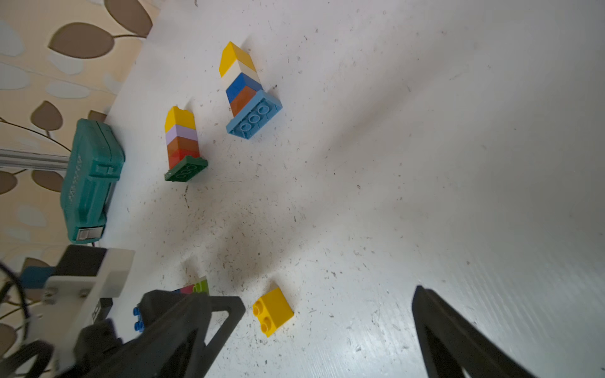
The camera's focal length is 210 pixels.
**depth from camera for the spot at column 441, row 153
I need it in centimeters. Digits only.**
16.4

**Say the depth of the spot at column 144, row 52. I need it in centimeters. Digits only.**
49.7

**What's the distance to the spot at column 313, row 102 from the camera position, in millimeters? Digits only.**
230

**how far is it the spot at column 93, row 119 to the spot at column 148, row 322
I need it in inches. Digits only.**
27.3

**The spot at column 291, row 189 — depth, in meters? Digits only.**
0.236

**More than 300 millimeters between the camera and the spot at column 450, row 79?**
no

